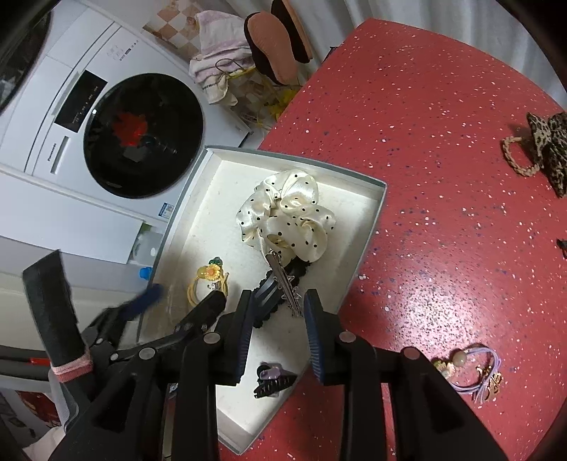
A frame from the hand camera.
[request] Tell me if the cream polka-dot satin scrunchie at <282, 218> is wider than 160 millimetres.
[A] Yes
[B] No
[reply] B
